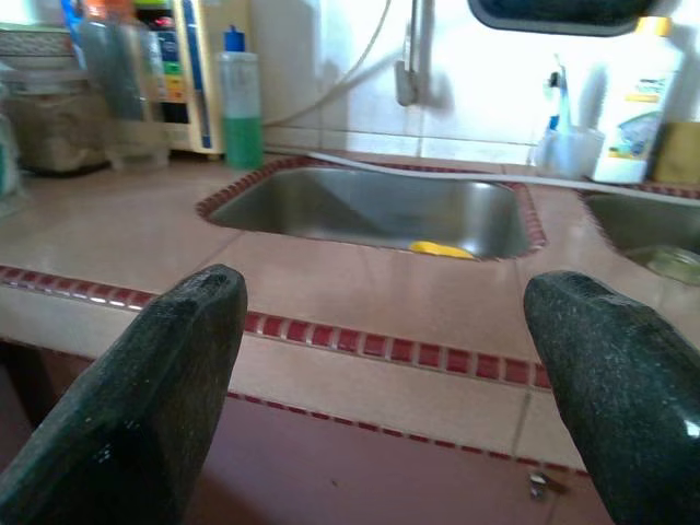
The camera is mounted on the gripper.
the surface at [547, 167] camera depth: 65.0 cm
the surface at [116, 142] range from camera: 64.9 cm
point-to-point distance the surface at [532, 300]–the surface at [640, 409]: 3.9 cm
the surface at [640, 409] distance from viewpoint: 6.3 cm
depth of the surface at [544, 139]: 64.6 cm
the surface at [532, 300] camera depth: 10.0 cm
